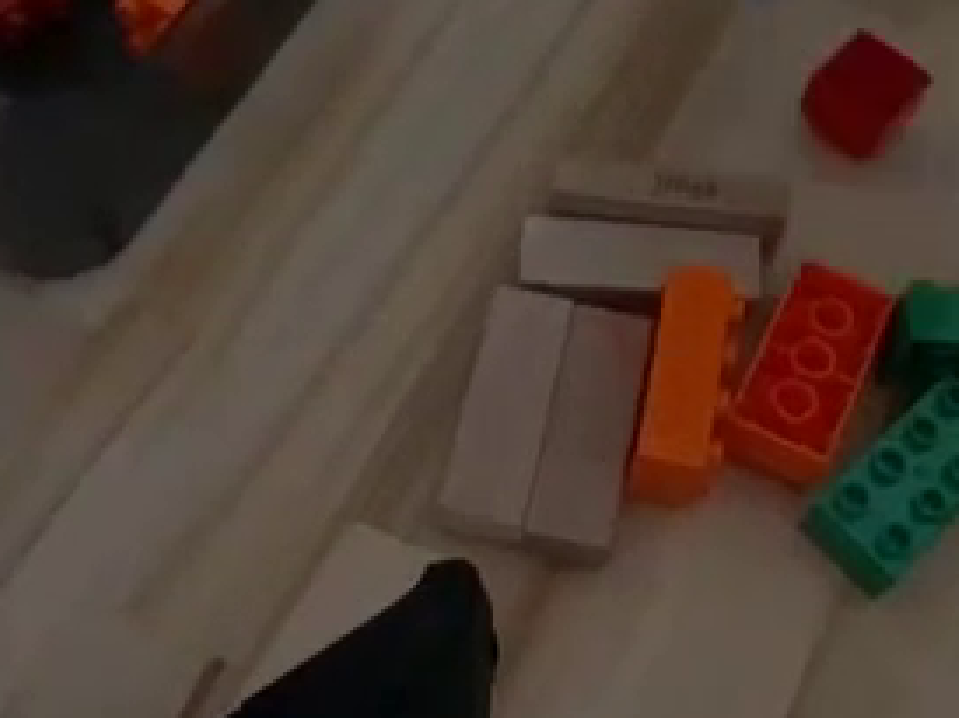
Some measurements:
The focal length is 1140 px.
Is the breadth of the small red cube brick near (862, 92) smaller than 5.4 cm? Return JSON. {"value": true}
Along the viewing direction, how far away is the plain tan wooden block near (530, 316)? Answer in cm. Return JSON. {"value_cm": 34.1}
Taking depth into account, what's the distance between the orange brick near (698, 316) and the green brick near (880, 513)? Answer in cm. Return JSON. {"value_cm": 7.6}
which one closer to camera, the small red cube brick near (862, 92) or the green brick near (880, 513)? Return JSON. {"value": "green brick"}
